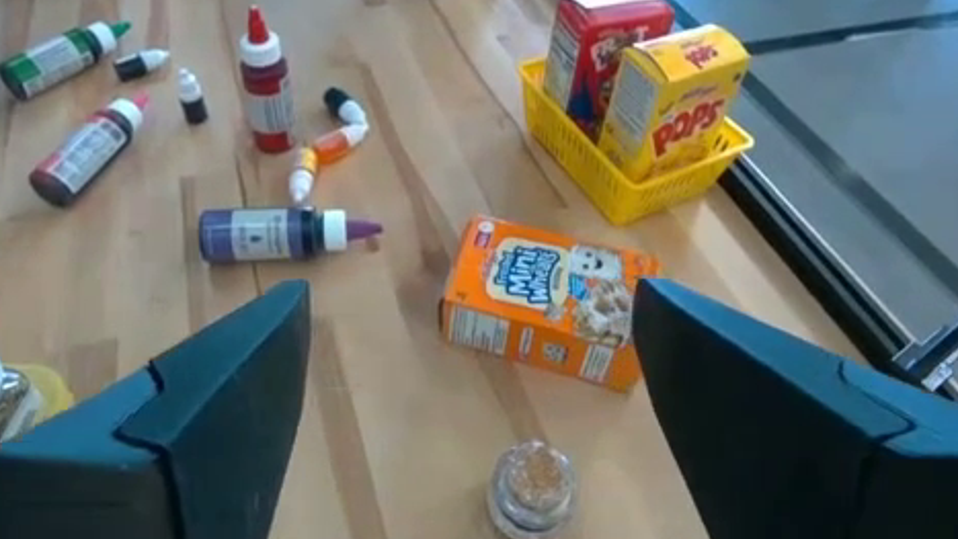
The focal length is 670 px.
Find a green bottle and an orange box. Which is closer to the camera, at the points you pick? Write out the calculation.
Green bottle: pixel (33, 70), depth ≈ 55.9 cm
Orange box: pixel (536, 306), depth ≈ 38.7 cm
Depths: 38.7 < 55.9
Closer to the camera: orange box
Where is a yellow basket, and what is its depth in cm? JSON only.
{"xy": [626, 197], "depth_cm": 45.8}
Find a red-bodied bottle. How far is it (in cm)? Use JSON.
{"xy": [271, 115], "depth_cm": 50.5}
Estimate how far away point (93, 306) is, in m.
0.429
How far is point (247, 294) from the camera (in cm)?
43.9
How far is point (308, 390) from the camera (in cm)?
39.3
